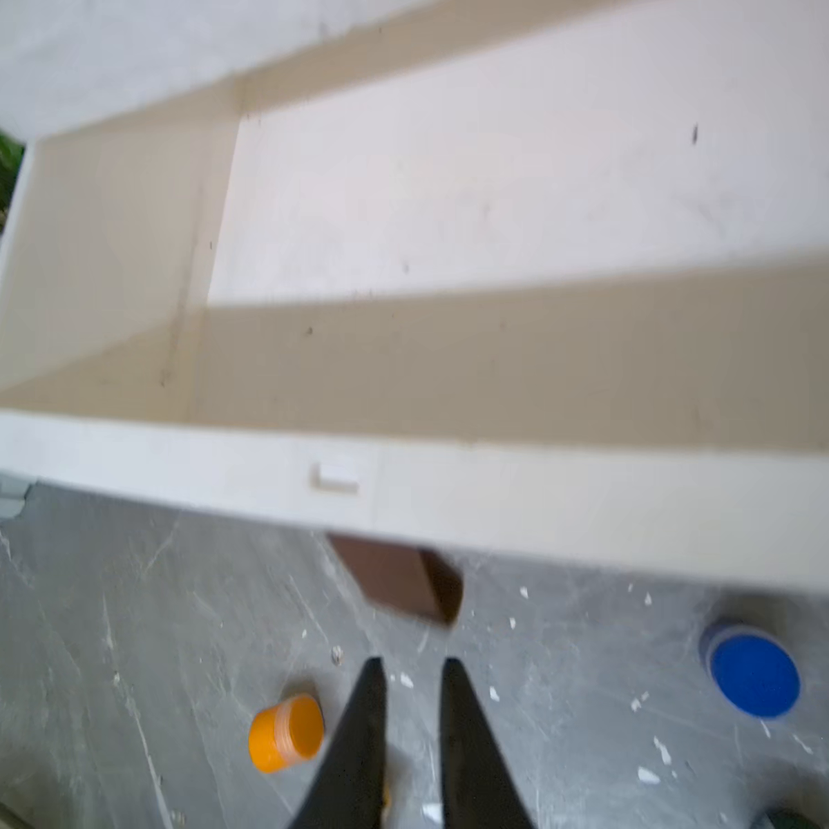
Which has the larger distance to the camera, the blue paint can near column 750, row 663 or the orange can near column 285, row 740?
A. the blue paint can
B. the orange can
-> B
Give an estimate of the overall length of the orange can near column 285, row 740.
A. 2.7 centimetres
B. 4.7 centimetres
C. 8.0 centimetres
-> B
